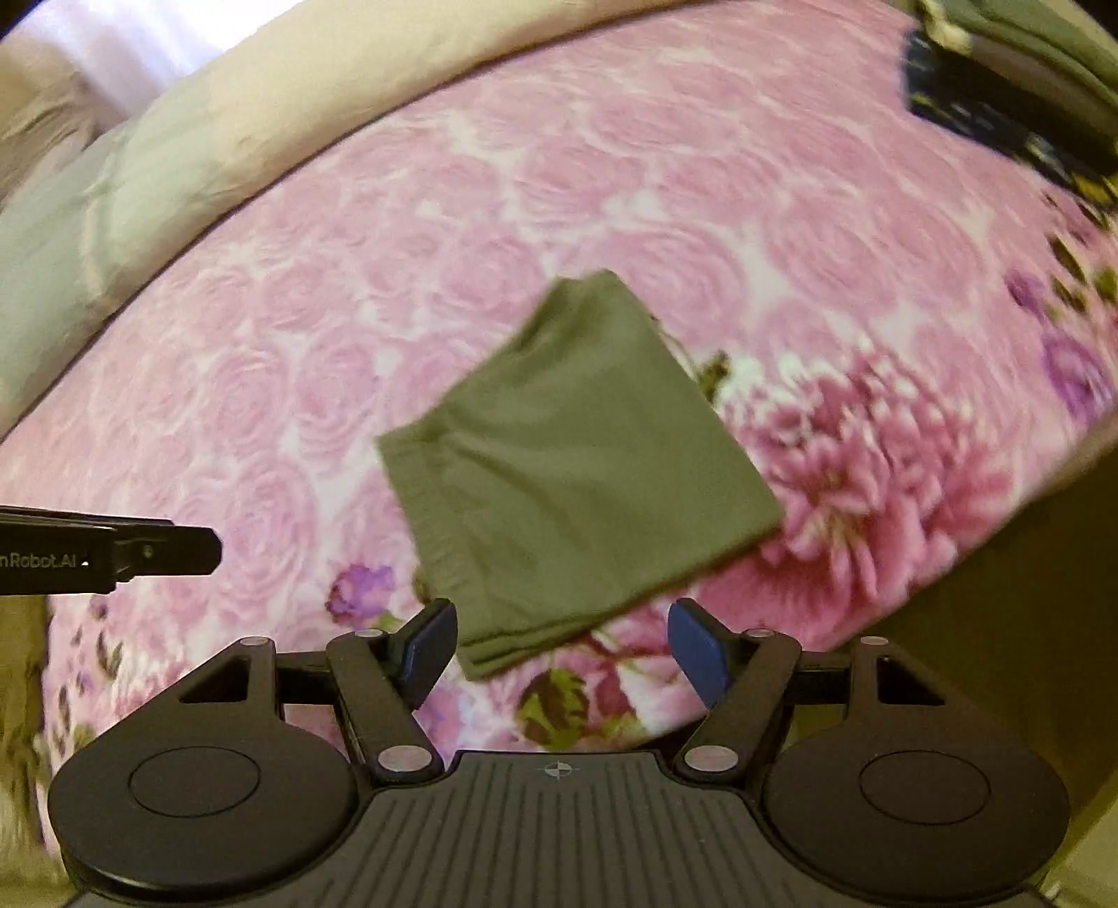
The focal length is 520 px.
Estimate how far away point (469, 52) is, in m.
0.50
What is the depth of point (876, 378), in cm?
31.8
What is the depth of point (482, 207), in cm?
44.1
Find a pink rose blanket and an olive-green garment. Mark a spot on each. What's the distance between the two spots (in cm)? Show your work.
Pink rose blanket: pixel (739, 158), depth ≈ 40.2 cm
Olive-green garment: pixel (572, 480), depth ≈ 29.9 cm
Offset across the image ≈ 34.7 cm
Depth offset = 40.2 - 29.9 = 10.3 cm
Straight-line distance = sqrt(offset across the image^2 + depth offset^2) = sqrt(34.7^2 + 10.3^2) = 36.2 cm
